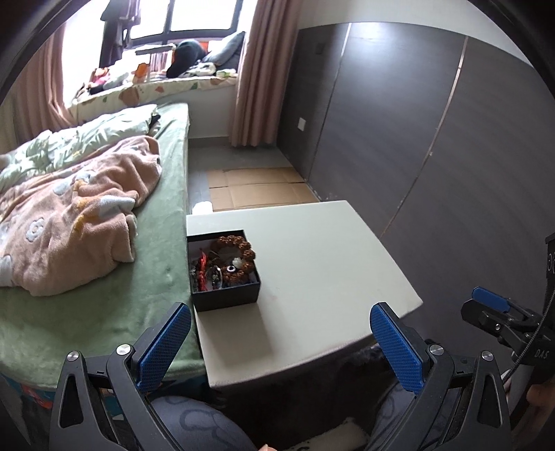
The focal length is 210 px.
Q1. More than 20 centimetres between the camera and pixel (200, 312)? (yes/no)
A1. Yes.

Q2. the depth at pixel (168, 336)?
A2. 8.4 centimetres from the camera.

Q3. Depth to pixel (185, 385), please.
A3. 24.0 centimetres or so.

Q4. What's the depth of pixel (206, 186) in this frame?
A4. Somewhere near 130.7 centimetres.

